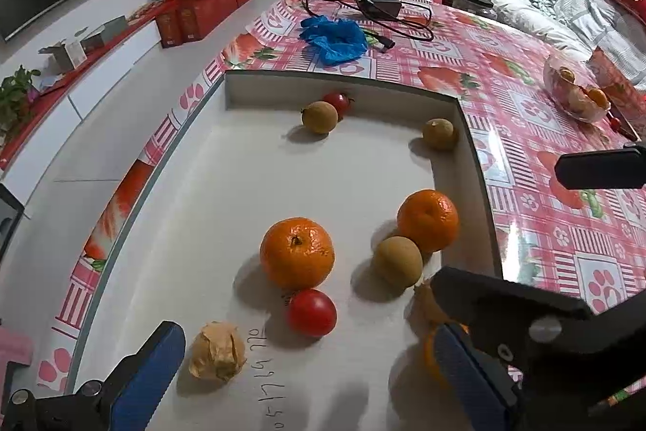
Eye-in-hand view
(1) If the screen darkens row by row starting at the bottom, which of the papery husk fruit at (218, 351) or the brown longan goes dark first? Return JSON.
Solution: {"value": "the papery husk fruit"}
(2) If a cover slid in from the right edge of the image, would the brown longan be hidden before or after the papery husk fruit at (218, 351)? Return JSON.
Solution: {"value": "before"}
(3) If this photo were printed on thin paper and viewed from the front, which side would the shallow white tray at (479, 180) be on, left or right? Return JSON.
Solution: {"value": "right"}
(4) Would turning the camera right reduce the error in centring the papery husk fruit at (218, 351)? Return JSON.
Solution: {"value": "no"}
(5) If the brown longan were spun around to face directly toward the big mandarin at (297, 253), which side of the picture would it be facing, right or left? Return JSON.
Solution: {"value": "left"}
